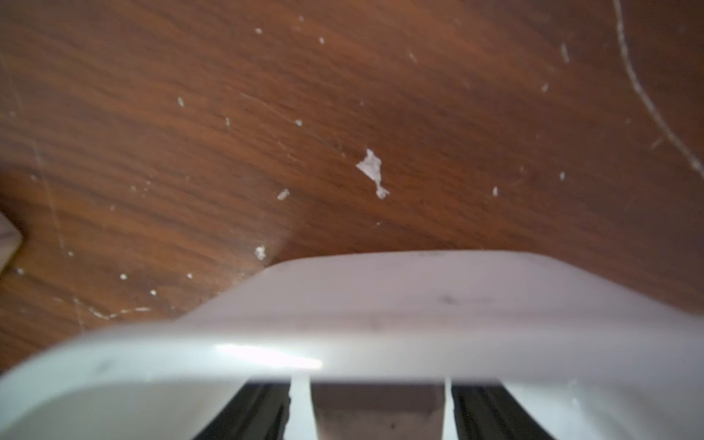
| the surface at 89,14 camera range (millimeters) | 85 |
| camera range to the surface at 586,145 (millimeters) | 81 |
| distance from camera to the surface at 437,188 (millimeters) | 86 |
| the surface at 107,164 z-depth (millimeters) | 95 |
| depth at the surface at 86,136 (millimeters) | 94 |
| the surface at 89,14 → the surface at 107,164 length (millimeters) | 47 |
